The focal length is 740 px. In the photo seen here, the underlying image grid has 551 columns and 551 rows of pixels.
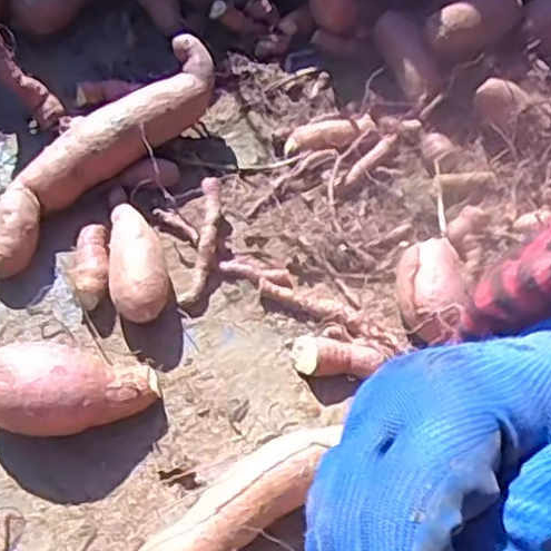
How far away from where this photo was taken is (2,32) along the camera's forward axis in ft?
1.564

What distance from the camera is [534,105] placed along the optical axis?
52.9 centimetres

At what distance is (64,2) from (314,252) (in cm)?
26.3

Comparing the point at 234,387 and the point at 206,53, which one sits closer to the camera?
the point at 234,387

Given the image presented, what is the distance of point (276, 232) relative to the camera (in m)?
0.489

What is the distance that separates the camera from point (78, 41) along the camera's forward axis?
54.7 cm

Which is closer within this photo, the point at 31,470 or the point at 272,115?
the point at 31,470

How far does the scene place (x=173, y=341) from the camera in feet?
1.445

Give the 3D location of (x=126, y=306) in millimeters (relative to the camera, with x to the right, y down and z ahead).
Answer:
(-86, 18, 418)

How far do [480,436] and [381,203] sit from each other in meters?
0.335

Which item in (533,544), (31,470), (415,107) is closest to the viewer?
(533,544)

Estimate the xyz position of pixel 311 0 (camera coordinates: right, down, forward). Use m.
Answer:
(0.025, -0.200, 0.551)

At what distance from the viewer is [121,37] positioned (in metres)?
0.558

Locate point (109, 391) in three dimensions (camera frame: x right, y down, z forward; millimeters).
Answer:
(-89, 62, 386)

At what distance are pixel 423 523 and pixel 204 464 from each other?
0.246 meters

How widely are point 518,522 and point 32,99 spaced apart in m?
0.426

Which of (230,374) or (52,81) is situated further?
(52,81)

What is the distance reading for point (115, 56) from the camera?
0.550m

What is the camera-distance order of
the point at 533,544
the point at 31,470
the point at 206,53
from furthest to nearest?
1. the point at 206,53
2. the point at 31,470
3. the point at 533,544

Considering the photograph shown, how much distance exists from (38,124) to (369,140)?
9.08 inches

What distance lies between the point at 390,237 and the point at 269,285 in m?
0.090

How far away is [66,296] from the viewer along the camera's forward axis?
0.444m

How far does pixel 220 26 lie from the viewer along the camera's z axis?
0.552 metres
